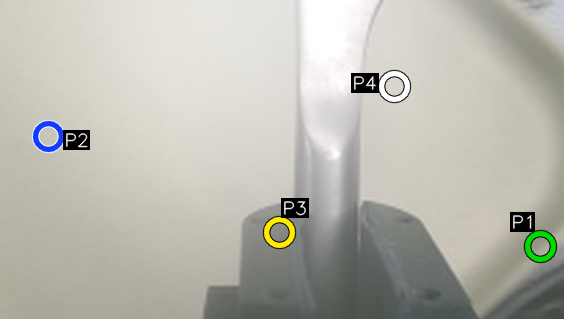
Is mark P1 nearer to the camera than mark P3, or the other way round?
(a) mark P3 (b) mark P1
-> a
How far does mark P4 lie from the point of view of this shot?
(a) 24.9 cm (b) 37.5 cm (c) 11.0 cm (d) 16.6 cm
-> d
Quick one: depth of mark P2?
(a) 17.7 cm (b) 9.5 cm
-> a
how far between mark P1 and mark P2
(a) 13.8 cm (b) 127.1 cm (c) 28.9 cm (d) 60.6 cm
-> a
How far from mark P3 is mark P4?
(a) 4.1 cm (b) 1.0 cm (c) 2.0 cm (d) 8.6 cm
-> d
